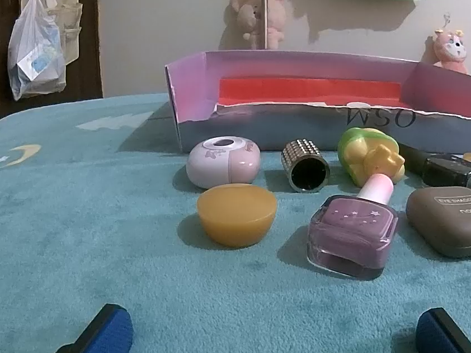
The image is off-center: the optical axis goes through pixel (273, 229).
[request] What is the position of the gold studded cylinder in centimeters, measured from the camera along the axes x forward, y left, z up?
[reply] [20.6, -2.1, 2.4]
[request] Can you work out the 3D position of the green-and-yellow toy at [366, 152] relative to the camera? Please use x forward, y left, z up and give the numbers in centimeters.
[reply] [20.0, -5.6, 3.6]
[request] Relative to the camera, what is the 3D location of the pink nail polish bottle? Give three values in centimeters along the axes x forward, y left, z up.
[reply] [13.6, -3.2, -0.8]
